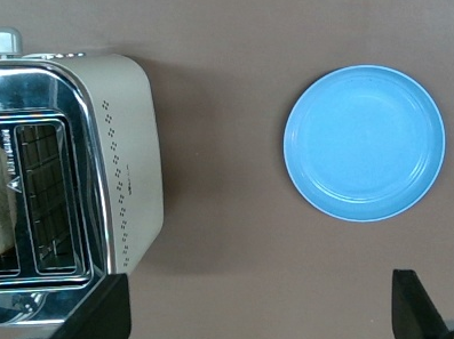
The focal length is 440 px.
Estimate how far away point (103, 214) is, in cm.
39.7
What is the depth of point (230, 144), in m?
0.57
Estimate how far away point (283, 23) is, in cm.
54.3
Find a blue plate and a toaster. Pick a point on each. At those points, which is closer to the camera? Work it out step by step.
Blue plate: pixel (365, 135), depth ≈ 56.1 cm
Toaster: pixel (71, 118), depth ≈ 37.8 cm
Comparison: 37.8 < 56.1
Closer: toaster
